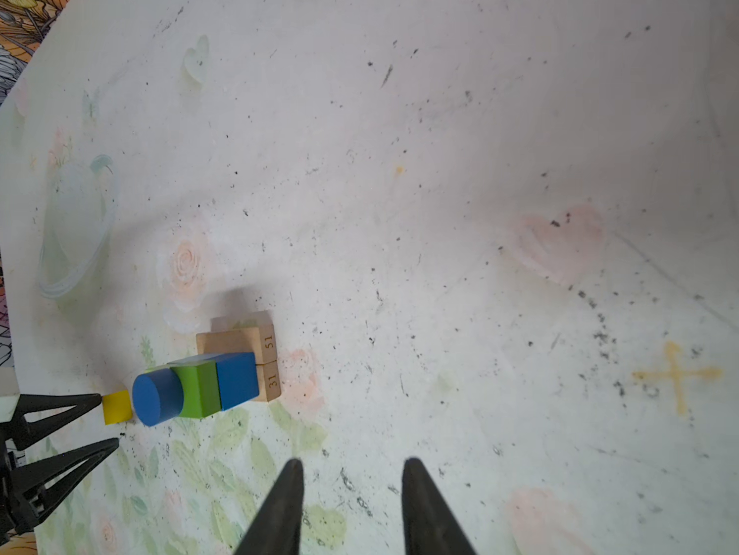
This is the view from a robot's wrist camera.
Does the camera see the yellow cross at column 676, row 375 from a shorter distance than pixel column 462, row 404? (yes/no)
Yes.
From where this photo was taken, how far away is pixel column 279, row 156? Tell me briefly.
Estimated at 233 mm.
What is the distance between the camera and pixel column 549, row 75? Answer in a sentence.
It's roughly 156 mm from the lens.
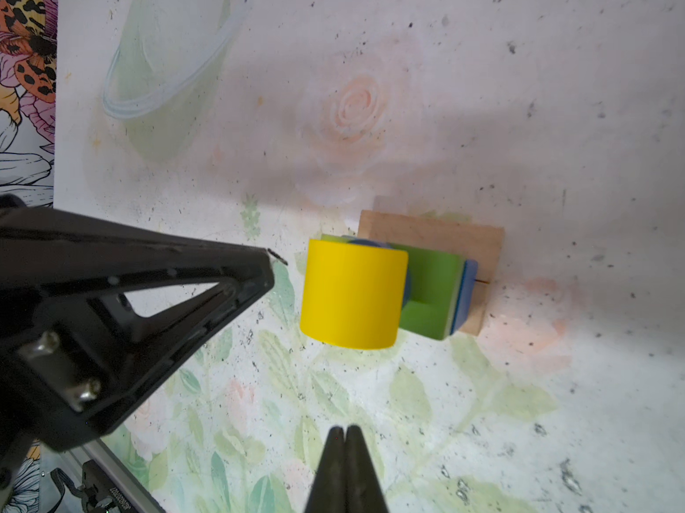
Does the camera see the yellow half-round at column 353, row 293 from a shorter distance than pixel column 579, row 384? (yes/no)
Yes.
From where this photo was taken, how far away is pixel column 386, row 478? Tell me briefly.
Estimated at 178 mm.
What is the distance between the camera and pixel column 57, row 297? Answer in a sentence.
It's roughly 80 mm from the lens.
